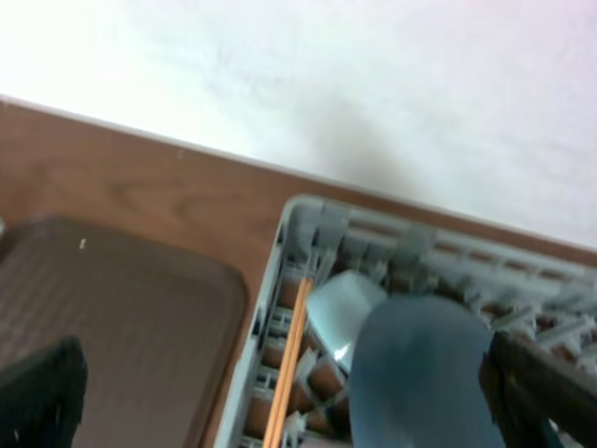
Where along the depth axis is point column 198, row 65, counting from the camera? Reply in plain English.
Roughly 46.9cm from the viewpoint.
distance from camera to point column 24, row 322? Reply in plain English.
Estimated at 41.6cm.
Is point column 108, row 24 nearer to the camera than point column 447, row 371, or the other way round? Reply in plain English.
Closer: point column 447, row 371
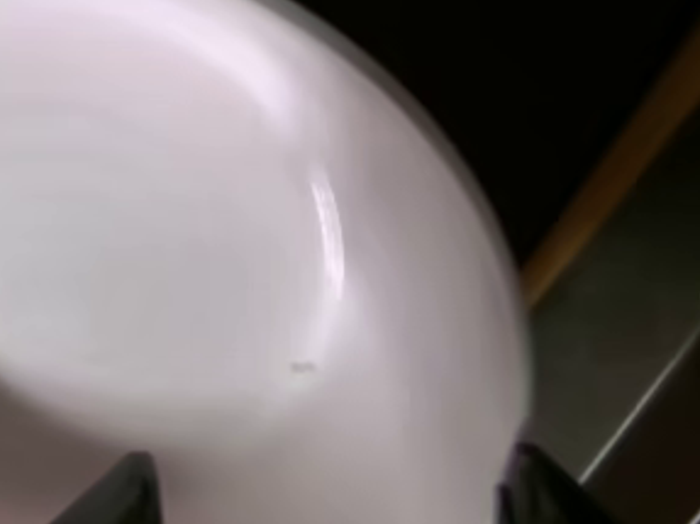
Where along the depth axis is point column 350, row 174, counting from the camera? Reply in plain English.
Roughly 10.9cm from the viewpoint.
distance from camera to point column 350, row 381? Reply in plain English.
Estimated at 12.0cm.
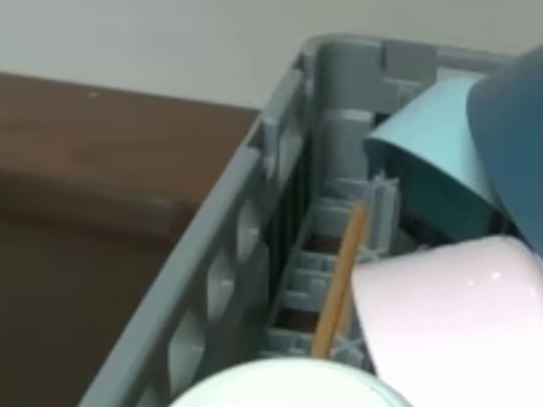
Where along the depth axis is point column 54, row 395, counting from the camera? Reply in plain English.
Roughly 35.6cm from the viewpoint.
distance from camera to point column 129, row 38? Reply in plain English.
Estimated at 63.7cm.
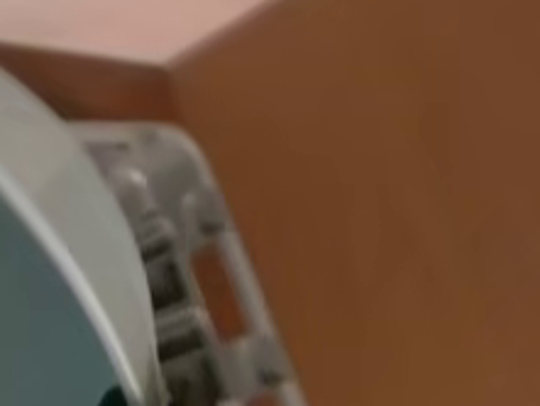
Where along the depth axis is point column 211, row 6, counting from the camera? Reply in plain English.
Roughly 61.6cm from the viewpoint.
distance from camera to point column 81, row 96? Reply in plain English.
Estimated at 58.8cm.
